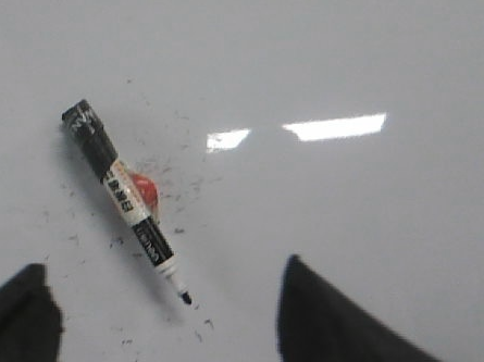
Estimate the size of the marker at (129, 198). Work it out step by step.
Physical span ≈ 13.2 cm
Edges: (72, 107), (189, 292)
Span in pixels = √((189 - 72)² + (292 - 107)²) = 219 px
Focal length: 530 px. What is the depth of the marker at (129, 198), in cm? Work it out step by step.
Depth = focal length · physical span / span in pixels = 530 · 13.2 / 219 = 31.9 cm
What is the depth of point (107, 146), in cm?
32.1
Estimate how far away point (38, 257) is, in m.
0.346
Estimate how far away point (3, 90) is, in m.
0.346
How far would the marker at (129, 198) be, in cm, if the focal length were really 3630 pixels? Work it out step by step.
Depth = focal length · physical span / span in pixels = 3630 · 13.2 / 219 = 218.8 cm
